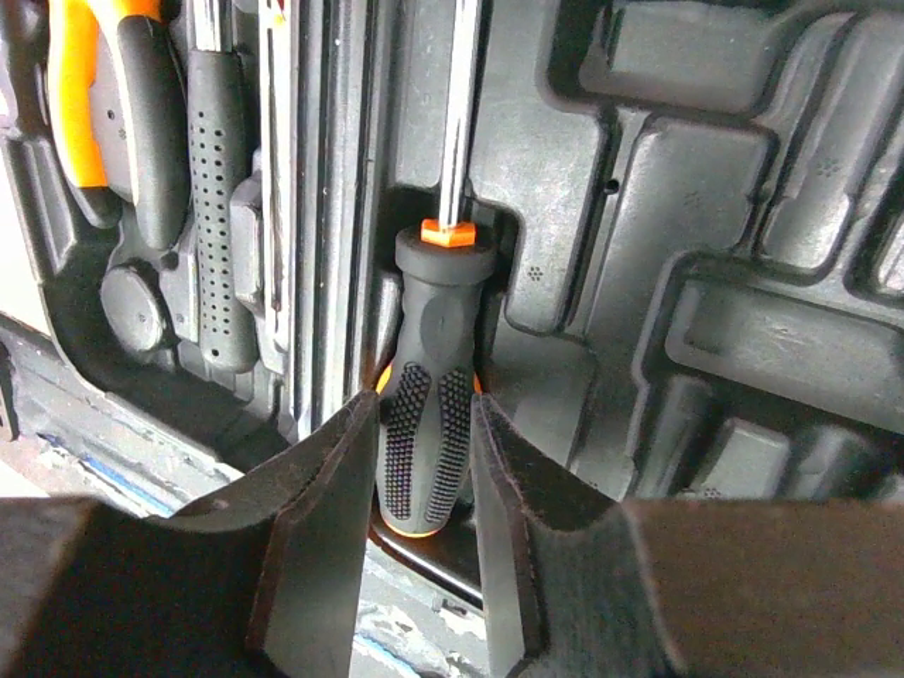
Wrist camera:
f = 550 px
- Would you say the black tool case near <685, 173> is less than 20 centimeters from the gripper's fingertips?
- yes
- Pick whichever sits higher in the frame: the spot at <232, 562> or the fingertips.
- In the frame, the fingertips appear higher than the spot at <232, 562>.
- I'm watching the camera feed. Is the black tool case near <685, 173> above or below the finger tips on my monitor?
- In the 2D image, the black tool case near <685, 173> is above the finger tips.
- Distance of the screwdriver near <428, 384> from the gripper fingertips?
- Around 1.1 centimeters to the screwdriver near <428, 384>.
